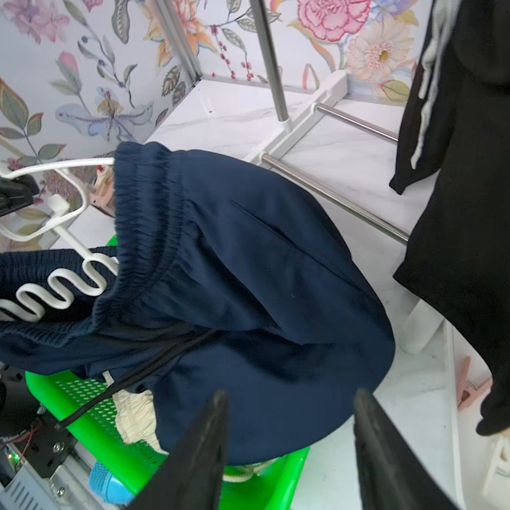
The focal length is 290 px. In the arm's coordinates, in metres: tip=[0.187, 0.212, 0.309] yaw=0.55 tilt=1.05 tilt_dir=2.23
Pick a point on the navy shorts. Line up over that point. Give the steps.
Navy shorts: pixel (244, 273)
Where the gripper would land: (332, 430)
Gap right in the image ≈ -0.049 m
Gap up in the image ≈ 0.087 m
Image right, in the arm's axes = (cos(yaw), sin(yaw)) = (cos(0.55), sin(0.55)) = (0.853, 0.523)
Image up, in the arm's axes = (-sin(yaw), cos(yaw)) = (-0.523, 0.853)
Move = gap right × image right + gap up × image up = -0.049 × (0.853, 0.523) + 0.087 × (-0.523, 0.853) = (-0.087, 0.049) m
Goal = tip + move = (0.187, 0.212) + (-0.087, 0.049) = (0.100, 0.261) m
Distance to move = √((-0.087)² + 0.049²) = 0.100 m
Lined up before the move (within 0.02 m)? 0.100 ≥ 0.02, so no
